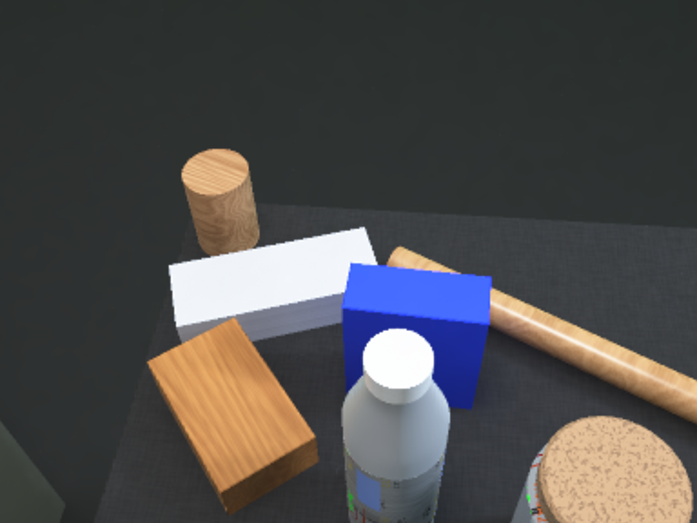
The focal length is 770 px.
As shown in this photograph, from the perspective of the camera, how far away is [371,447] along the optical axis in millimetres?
347

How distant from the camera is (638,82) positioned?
6.088 feet

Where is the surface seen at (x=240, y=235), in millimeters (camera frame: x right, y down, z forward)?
(-80, -19, 563)

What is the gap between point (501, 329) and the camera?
1.692ft

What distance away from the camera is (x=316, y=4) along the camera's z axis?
2.11m

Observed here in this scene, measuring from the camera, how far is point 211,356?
0.48 meters

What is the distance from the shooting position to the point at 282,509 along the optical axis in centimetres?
45.2

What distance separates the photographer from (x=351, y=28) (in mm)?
2032

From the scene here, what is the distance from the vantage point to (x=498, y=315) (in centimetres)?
51.2

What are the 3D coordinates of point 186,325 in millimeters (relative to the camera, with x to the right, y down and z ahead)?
(-106, 42, 499)

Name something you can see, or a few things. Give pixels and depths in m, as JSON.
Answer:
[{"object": "cylinder", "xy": [222, 202], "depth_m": 0.532}, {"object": "box", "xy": [422, 311], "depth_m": 0.423}, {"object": "block", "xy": [235, 414], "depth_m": 0.455}]
